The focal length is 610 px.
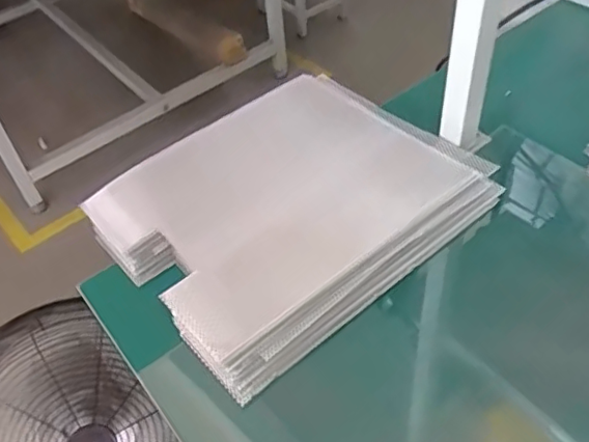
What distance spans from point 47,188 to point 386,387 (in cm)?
114.3

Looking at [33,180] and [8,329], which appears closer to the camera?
[8,329]

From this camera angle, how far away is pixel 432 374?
0.999 metres

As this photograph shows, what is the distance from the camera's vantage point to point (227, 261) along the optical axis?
607 millimetres

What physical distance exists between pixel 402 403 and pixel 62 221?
1100 millimetres

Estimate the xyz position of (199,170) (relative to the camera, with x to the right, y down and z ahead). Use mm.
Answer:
(-108, -57, 685)

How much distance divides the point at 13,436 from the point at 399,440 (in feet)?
2.018

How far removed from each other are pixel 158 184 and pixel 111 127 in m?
1.133

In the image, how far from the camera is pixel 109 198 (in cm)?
66.6

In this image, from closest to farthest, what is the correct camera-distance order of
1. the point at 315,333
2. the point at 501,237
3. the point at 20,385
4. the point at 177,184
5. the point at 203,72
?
the point at 315,333 < the point at 177,184 < the point at 20,385 < the point at 501,237 < the point at 203,72

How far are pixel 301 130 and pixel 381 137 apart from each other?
3.64 inches

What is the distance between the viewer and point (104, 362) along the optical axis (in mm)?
979

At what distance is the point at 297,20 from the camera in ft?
6.980

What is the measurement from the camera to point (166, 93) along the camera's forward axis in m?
1.783

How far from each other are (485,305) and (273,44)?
3.931 ft

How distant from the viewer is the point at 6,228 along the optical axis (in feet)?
5.262

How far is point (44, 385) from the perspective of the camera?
95.5 centimetres

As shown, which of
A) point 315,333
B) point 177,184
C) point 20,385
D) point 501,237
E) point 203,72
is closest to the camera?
point 315,333

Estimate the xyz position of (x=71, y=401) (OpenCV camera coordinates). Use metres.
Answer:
(-0.356, 0.287, 0.957)

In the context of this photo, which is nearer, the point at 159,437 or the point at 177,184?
the point at 177,184

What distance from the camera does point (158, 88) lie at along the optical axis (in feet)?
5.856

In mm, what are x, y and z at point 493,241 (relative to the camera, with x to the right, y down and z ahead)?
(341, 35, 1049)
